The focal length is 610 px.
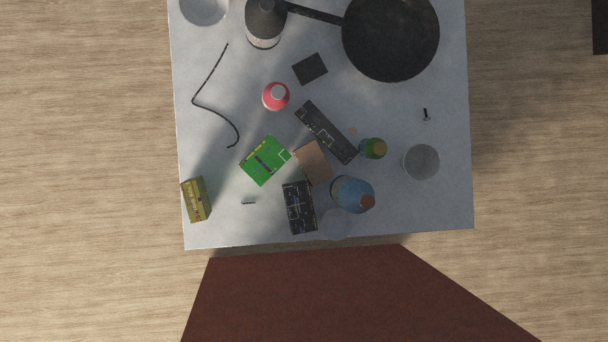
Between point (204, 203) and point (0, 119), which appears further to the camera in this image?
point (0, 119)

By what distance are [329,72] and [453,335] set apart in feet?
2.203

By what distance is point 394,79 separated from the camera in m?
1.477

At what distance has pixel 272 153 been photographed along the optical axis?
52.40 inches

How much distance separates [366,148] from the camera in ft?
4.646

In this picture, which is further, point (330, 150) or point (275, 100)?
point (330, 150)

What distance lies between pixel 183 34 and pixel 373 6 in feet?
1.524

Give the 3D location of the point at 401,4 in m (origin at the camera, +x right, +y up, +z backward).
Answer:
(0.238, 0.408, -1.502)

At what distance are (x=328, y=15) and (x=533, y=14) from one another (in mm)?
1335

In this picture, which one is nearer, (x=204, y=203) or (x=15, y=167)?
(x=204, y=203)

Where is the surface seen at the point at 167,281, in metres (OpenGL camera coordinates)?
(-0.527, -0.425, -2.362)

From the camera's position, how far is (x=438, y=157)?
1.444 meters

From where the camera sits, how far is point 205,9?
1.462 m

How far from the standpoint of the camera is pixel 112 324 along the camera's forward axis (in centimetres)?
235.2

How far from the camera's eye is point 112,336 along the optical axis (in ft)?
7.722

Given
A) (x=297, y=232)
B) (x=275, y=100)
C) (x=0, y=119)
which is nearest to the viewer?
(x=275, y=100)

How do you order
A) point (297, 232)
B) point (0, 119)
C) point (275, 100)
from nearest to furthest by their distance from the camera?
1. point (275, 100)
2. point (297, 232)
3. point (0, 119)

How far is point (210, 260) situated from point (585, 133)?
1.579 metres

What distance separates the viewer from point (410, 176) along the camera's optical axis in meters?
1.436

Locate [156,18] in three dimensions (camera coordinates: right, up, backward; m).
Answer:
(-0.556, 0.574, -2.311)

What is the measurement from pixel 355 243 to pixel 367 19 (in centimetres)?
113.3

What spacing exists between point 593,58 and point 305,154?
1594mm

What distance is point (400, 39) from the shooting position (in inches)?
59.29
